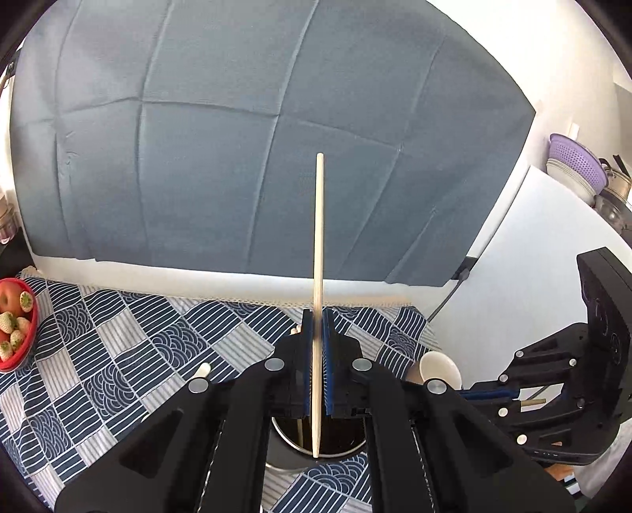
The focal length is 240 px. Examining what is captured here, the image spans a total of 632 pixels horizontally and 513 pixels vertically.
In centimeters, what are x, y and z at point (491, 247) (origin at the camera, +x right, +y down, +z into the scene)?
(54.6, -2.9, 61.0)

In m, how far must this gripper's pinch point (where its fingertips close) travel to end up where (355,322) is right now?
0.357

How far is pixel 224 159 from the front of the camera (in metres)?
0.321

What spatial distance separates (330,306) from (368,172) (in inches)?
10.60

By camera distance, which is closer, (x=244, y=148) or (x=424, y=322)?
(x=244, y=148)

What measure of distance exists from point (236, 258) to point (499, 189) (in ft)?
2.180

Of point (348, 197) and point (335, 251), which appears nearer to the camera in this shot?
point (348, 197)

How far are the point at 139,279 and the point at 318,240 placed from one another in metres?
0.429

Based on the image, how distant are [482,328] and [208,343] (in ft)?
2.455

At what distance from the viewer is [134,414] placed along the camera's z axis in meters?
0.203

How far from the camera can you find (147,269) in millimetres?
402

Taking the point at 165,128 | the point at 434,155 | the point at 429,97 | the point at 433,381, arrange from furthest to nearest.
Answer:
the point at 434,155, the point at 429,97, the point at 165,128, the point at 433,381

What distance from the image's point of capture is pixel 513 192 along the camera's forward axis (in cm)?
51.4

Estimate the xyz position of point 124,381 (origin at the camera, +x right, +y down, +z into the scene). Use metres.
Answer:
(-0.270, 0.178, 0.231)

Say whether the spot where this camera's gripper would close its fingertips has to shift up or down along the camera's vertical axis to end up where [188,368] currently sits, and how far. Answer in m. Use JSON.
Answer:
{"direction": "down", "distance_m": 0.130}

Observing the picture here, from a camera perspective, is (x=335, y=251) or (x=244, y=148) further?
(x=335, y=251)

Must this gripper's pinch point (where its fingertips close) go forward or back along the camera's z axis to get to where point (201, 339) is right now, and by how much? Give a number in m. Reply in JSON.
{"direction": "forward", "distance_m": 0.211}

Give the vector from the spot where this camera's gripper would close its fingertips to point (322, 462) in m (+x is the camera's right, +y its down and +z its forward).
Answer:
(0.006, 0.122, 0.005)

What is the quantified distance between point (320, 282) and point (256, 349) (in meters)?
0.284

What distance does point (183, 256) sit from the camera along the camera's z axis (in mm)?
411

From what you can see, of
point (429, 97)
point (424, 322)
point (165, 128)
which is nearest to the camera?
point (165, 128)

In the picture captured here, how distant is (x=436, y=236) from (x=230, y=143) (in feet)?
1.602

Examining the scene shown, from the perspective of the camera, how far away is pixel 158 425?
0.046m

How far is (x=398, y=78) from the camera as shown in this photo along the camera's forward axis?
0.293m

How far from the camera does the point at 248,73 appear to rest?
0.251m

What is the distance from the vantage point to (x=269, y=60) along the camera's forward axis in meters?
0.246

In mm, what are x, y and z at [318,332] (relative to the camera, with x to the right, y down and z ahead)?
(2, 39, 122)
